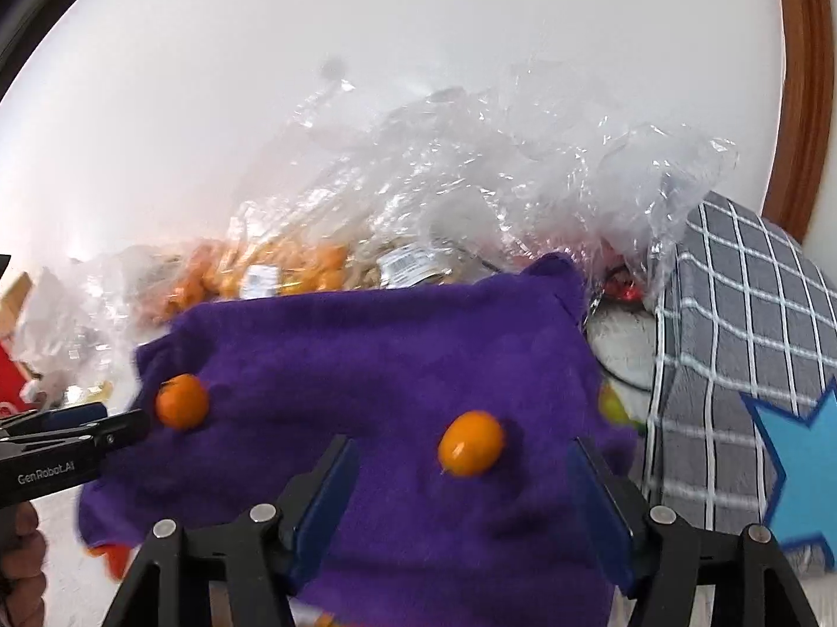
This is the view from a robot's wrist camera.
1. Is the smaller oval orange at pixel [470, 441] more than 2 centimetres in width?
yes
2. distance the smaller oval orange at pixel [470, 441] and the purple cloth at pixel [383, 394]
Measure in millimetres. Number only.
82
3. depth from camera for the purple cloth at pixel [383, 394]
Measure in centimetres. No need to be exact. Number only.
24
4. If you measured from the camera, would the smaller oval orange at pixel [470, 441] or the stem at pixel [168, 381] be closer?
smaller oval orange
